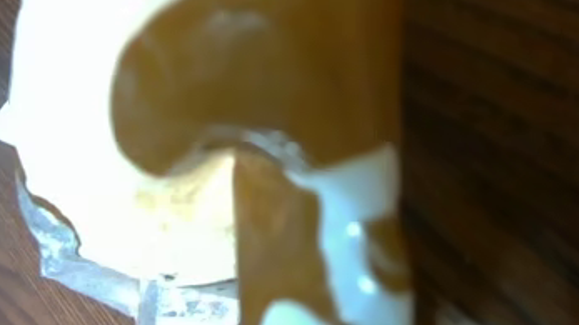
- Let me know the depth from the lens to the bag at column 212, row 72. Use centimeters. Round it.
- 7 centimeters
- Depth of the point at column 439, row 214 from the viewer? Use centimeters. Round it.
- 10 centimeters
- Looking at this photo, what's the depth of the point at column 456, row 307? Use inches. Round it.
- 4 inches
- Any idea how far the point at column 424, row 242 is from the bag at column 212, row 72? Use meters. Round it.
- 0.06 meters
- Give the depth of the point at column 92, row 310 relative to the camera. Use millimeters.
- 209 millimeters
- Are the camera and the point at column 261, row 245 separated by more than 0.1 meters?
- no
